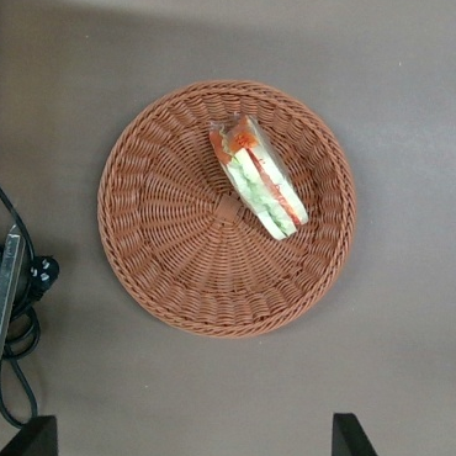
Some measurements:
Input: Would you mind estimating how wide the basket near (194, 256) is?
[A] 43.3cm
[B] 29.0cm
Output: B
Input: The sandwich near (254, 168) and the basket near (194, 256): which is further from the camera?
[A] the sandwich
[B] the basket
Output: B
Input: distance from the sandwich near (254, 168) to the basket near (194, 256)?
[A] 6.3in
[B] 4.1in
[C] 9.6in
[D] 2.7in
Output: A
